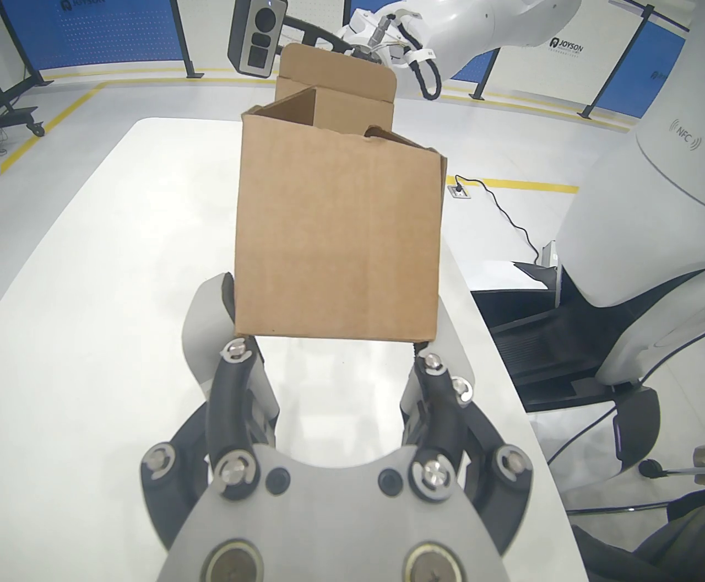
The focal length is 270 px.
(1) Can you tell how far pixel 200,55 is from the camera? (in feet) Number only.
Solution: 7.6
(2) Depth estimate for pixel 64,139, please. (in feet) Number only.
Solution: 5.3
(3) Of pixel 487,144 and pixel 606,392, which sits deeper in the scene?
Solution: pixel 487,144
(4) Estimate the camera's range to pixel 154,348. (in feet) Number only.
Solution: 0.9
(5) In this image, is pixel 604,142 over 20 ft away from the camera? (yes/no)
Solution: no
